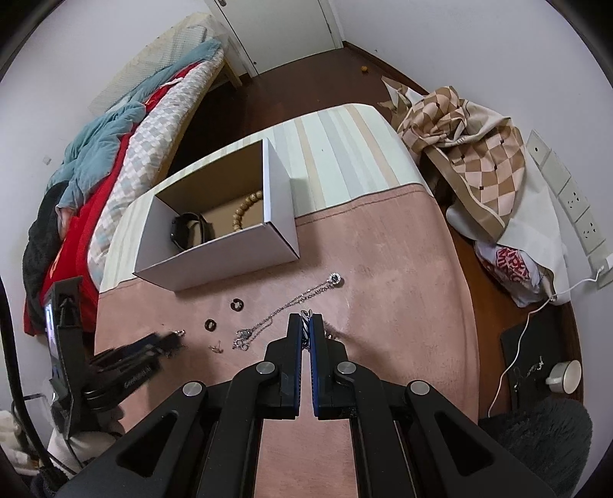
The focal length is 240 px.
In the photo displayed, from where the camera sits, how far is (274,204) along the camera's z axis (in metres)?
0.193

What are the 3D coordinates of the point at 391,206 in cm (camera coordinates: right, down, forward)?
(8.9, -5.5, 22.8)

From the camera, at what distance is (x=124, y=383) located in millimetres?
125

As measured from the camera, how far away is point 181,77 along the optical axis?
35.90 inches

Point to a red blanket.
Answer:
(69, 238)

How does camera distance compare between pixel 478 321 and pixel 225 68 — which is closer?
pixel 478 321

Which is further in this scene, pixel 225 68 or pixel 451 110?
pixel 225 68

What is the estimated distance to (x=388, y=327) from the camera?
7.25 inches

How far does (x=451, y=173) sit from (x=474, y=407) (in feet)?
1.715

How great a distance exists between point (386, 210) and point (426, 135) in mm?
450

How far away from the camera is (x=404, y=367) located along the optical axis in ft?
0.546

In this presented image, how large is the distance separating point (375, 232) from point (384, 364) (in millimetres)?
123

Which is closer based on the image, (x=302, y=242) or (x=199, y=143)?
(x=302, y=242)

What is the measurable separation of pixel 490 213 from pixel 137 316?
2.388ft

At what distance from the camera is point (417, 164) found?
1.811ft

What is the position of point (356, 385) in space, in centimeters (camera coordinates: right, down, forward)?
(1.6, 3.8, 6.4)

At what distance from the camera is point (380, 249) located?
21.4 centimetres

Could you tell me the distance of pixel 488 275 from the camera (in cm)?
53.1

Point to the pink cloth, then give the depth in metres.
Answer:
[383,268], 0.206 metres
